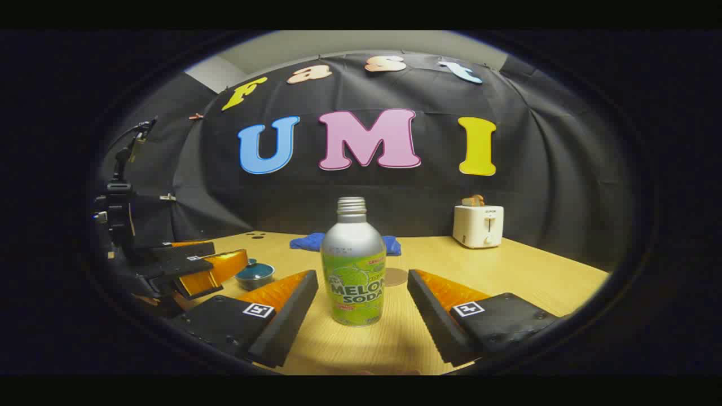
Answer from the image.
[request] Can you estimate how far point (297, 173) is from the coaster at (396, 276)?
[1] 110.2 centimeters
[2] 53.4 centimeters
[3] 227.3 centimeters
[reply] 2
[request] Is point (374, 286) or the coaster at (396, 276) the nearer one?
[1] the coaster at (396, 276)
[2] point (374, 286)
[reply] 2
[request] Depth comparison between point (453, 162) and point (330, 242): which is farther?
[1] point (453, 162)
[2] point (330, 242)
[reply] 1
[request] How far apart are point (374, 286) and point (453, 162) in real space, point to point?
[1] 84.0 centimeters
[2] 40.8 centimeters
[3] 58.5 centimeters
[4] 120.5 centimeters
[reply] 3
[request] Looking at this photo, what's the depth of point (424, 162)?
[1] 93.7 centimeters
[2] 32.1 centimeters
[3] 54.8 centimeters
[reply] 3
